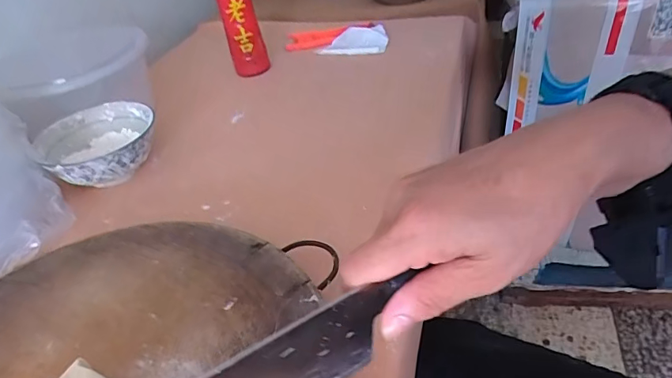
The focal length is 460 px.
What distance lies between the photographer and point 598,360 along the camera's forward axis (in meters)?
1.040

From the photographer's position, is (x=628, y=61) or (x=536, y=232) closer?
(x=536, y=232)

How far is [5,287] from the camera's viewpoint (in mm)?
411

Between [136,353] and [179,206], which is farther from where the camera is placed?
[179,206]

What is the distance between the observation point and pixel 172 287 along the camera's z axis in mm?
381

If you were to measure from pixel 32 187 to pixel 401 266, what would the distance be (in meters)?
0.488

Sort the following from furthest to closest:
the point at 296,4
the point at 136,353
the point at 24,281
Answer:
the point at 296,4 → the point at 24,281 → the point at 136,353

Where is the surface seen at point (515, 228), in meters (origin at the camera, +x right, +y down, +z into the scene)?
(0.075, 0.016, 0.194)

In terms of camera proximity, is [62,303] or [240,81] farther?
[240,81]

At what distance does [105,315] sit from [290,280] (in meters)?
0.150

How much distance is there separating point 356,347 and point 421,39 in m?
0.776

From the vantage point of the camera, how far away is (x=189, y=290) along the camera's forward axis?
0.375 m

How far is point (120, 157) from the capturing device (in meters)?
0.549

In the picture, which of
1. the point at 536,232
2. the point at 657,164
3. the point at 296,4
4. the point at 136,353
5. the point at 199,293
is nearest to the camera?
the point at 536,232

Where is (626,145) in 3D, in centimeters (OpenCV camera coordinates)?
(13.7, -2.0, 21.8)

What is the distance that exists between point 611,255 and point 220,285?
0.275 metres

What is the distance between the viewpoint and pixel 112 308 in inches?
14.67

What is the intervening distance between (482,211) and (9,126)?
21.22 inches

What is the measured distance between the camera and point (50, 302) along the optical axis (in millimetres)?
388

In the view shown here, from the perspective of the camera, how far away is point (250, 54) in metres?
0.784

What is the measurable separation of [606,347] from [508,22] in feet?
2.503

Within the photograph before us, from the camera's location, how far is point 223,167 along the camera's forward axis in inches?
35.27

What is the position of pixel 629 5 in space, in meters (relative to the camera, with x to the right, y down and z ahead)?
(0.466, -0.290, 0.734)
